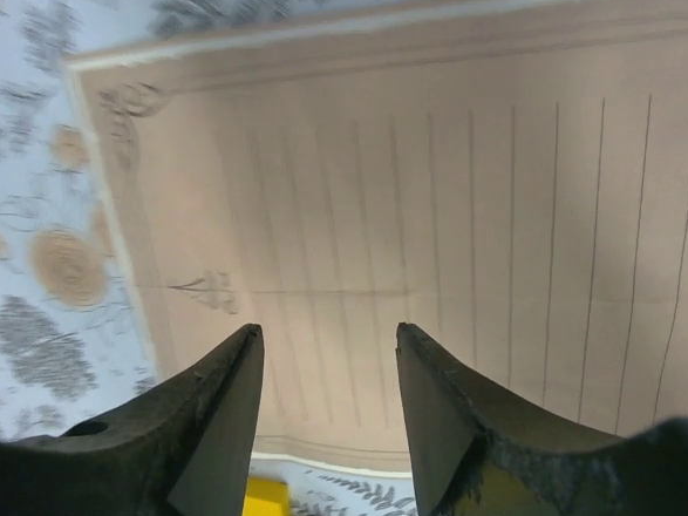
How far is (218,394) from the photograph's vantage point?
0.304 ft

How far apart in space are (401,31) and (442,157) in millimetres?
40

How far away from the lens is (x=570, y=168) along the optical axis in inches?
6.11

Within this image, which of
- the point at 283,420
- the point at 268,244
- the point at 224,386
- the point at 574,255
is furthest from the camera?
the point at 283,420

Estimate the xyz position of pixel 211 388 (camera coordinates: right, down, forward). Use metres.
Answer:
(-0.025, 0.024, 0.094)

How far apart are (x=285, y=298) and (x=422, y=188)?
70 millimetres

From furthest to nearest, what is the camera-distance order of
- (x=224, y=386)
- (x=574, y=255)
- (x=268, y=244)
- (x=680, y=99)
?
(x=268, y=244) → (x=574, y=255) → (x=680, y=99) → (x=224, y=386)

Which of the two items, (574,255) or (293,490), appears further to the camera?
(293,490)

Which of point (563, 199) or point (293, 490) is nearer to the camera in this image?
point (563, 199)

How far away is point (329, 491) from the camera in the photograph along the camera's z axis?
23.8cm

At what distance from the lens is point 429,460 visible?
98mm

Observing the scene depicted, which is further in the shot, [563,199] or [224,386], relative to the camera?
[563,199]

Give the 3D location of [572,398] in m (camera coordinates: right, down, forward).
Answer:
(0.084, 0.051, 0.186)

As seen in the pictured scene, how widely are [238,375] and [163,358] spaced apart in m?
0.14

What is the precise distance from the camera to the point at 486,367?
0.19 meters

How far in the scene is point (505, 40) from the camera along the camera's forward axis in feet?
0.48

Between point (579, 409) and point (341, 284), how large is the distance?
99 millimetres

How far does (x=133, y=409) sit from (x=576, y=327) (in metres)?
0.15

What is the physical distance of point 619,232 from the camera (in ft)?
0.52

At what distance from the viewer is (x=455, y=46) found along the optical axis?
0.493ft

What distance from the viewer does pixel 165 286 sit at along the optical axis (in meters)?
0.21

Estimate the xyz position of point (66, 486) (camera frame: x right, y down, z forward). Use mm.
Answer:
(-26, 21, 45)

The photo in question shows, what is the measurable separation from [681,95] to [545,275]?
0.06m
